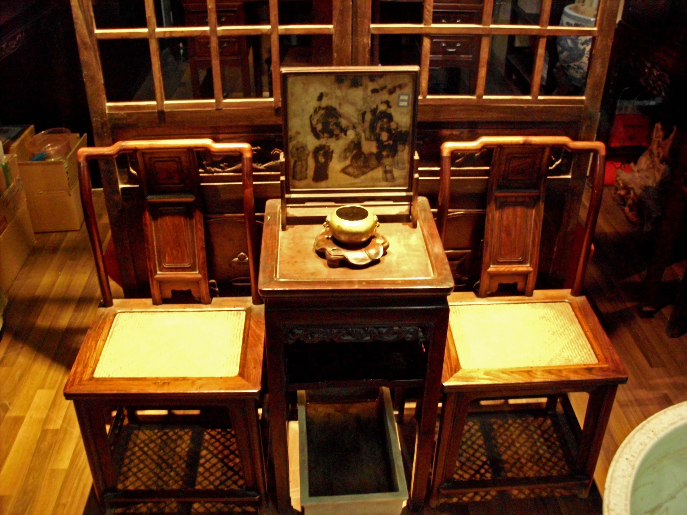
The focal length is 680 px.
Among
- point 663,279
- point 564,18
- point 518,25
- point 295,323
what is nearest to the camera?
point 295,323

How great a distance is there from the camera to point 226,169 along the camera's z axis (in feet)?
7.05

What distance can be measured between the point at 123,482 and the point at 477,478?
1.16 meters

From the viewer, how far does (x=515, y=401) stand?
8.32ft

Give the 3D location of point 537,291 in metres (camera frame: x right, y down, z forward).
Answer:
(0.64, 0.11, 2.23)

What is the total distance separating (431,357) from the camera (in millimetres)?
1775

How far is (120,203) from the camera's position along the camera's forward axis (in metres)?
2.15

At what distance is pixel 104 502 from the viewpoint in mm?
2043

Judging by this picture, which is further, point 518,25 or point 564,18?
point 564,18

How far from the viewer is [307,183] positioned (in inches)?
75.7

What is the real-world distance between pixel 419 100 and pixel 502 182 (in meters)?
0.36

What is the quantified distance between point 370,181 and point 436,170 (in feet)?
1.16

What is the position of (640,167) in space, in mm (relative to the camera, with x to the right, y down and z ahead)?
(1590, -482, 3613)

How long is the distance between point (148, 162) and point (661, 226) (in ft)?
6.99

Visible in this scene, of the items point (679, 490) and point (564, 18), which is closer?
point (679, 490)

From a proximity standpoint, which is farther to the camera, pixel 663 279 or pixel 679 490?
pixel 663 279

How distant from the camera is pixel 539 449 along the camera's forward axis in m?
2.33

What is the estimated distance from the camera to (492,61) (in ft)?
7.01

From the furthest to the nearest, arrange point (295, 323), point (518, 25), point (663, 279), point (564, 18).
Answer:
point (663, 279), point (564, 18), point (518, 25), point (295, 323)

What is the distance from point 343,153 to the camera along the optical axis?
74.6 inches

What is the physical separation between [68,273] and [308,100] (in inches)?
76.4

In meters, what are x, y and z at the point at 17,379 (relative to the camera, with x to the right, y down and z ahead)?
(-1.27, 0.48, 2.63)

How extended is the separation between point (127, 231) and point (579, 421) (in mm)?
1731
